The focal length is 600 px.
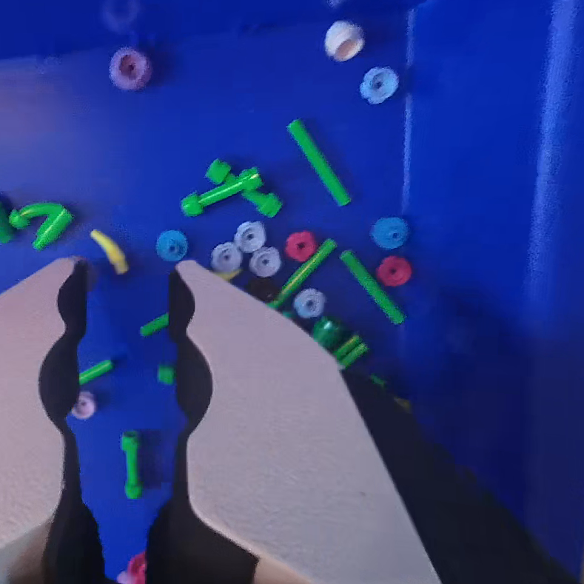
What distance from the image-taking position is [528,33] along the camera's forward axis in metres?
0.12

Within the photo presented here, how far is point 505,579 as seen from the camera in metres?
0.07

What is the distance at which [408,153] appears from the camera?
15.6 cm

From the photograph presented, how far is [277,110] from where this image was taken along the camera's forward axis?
14.8cm

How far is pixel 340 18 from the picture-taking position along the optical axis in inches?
5.65

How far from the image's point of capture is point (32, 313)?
0.10 metres
